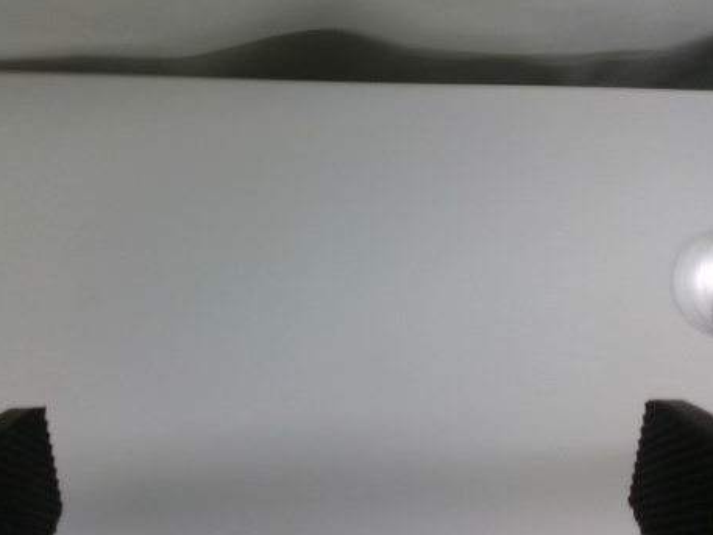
Prompt: So is pixel column 612, row 250 further from the camera than 30 cm, would you say?
Response: yep

Prompt: So is pixel column 312, row 329 further from the camera than 22 cm, would you say?
Response: yep

Prompt: So is pixel column 532, row 515 further from the camera than 20 cm, would you say?
Response: yep

Prompt: So is pixel column 106, row 435 further from the camera than 24 cm, would you say?
Response: yep

Prompt: So is pixel column 356, row 309 further from the camera than 30 cm, would you say?
Response: yep

